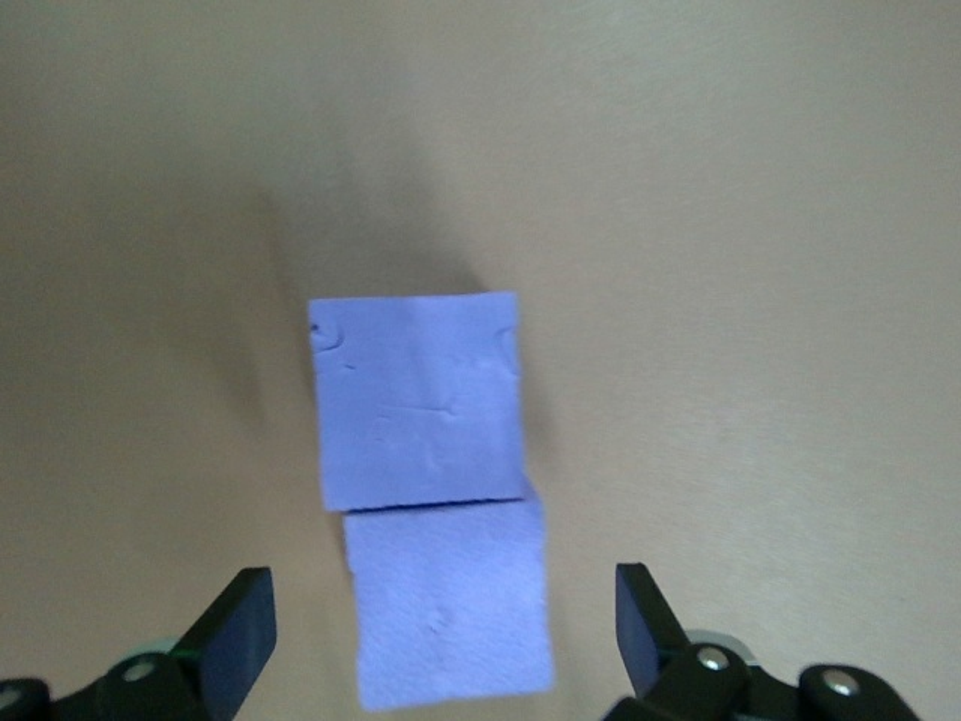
Q1. I need to know whether the blue block located at (418,374) is less than 4 in from the hand's fingertips.
1) No
2) Yes
A1. 2

Q2. what depth is the purple block located at (448,577) at
1) 21 in
2) 12 in
3) 7 in
A2. 3

